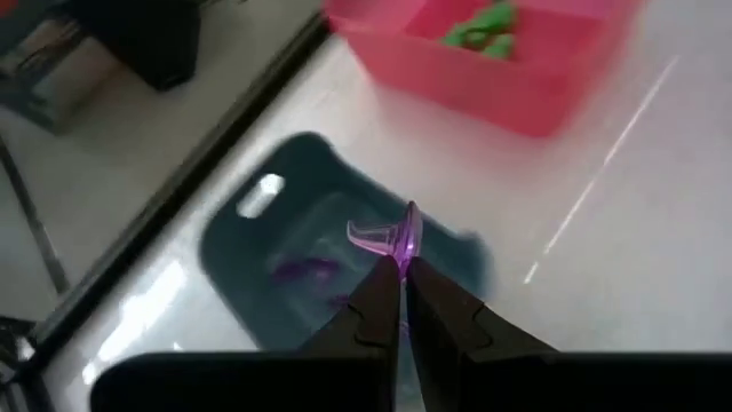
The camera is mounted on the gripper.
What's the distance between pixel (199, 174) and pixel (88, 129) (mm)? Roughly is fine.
about 2484 mm
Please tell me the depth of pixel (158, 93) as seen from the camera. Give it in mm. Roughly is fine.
about 2115 mm
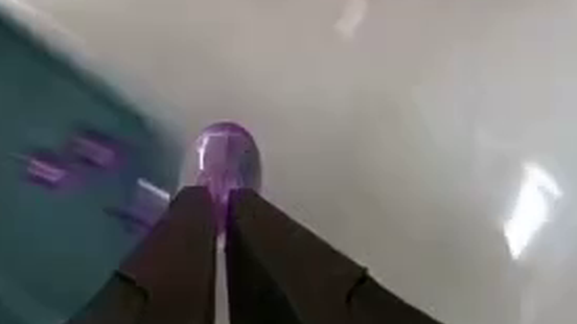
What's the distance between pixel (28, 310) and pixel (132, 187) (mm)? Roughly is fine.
about 61 mm
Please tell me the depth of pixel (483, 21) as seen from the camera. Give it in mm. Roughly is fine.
about 246 mm
